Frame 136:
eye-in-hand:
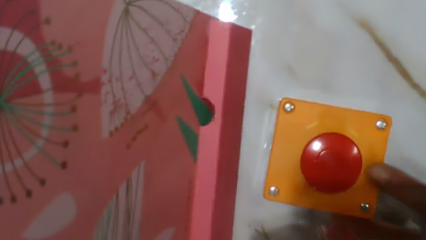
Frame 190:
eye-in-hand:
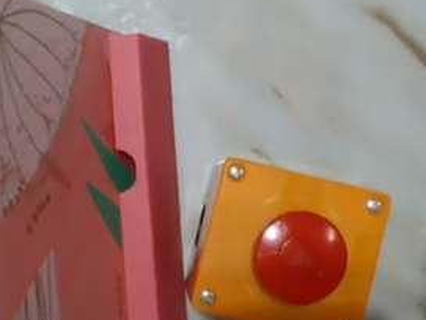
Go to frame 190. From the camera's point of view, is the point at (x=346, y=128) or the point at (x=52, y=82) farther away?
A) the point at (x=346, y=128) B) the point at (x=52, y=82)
A)
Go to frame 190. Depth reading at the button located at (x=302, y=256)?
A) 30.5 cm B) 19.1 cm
A)
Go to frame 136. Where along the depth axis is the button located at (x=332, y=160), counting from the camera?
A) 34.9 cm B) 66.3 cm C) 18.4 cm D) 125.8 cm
A)
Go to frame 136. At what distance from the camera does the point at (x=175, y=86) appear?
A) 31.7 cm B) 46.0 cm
A)
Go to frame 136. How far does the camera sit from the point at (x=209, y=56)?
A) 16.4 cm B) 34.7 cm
B)
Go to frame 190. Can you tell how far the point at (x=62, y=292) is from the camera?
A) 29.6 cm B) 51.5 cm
A)
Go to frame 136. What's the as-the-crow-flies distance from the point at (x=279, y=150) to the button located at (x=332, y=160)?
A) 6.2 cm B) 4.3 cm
B)
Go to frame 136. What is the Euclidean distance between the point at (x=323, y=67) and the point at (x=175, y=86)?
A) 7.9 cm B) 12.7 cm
B)
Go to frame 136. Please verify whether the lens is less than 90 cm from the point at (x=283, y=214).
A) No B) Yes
B)
